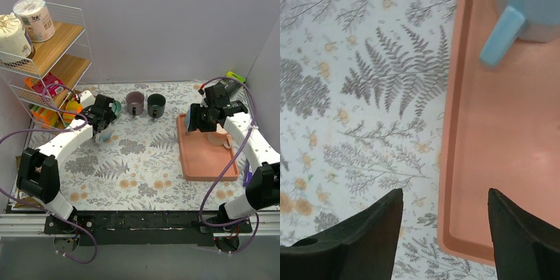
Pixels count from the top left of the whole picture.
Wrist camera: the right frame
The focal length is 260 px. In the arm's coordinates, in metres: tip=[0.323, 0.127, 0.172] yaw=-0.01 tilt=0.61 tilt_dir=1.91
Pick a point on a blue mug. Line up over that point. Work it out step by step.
Blue mug: at (545, 20)
Where the gripper would land: (477, 139)
Error right in the image ≈ 0.051 m
Error up in the image ≈ 0.098 m
Image right, in the arm's axes = (cos(yaw), sin(yaw)) = (cos(-0.01), sin(-0.01)) = (1.000, -0.010)
Image up, in the arm's axes = (-sin(yaw), cos(yaw)) = (0.010, 1.000)
Move = error right × image right + error up × image up = 0.051 × (1.000, -0.010) + 0.098 × (0.010, 1.000) = (0.052, 0.097) m
New position = tip + move = (0.323, 0.127) + (0.052, 0.097) = (0.375, 0.224) m
Length of the move = √(0.052² + 0.097²) = 0.110 m
Already lined up (within 0.02 m)? 0.110 ≥ 0.02, so no
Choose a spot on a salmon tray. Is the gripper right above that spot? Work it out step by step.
Salmon tray: at (532, 165)
Where the gripper would land: (477, 139)
Error right in the image ≈ 0.060 m
Error up in the image ≈ -0.025 m
Image right, in the arm's axes = (cos(yaw), sin(yaw)) = (cos(-0.01), sin(-0.01)) = (1.000, -0.010)
Image up, in the arm's axes = (-sin(yaw), cos(yaw)) = (0.010, 1.000)
Move = error right × image right + error up × image up = 0.060 × (1.000, -0.010) + (-0.025) × (0.010, 1.000) = (0.060, -0.026) m
New position = tip + move = (0.323, 0.127) + (0.060, -0.026) = (0.383, 0.101) m
Length of the move = √(0.060² + (-0.026)²) = 0.065 m
Lined up (within 0.02 m)? 0.065 ≥ 0.02, so no
